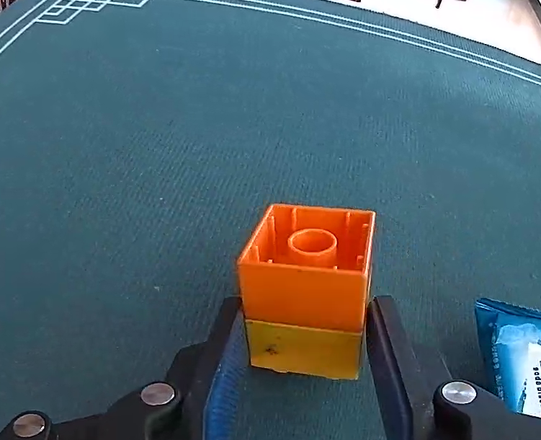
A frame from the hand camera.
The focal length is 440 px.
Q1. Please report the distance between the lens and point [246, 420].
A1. 0.128 m

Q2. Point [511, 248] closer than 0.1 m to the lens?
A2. no

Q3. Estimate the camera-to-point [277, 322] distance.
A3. 0.118 m

